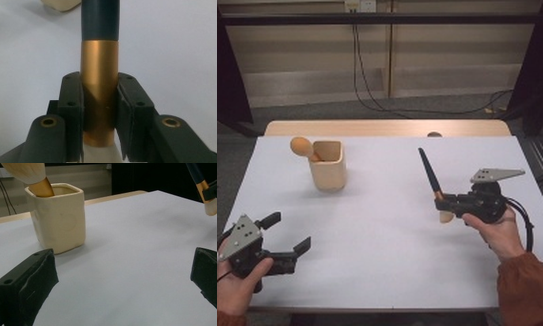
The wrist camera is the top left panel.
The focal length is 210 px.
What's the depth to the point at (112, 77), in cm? 8.0 centimeters
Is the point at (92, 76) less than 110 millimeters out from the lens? yes
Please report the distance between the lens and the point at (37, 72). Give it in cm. 25.9 centimeters
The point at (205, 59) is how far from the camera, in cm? 23.9 centimeters
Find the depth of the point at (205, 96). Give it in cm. 21.1 centimeters
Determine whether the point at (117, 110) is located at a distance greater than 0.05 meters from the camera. yes
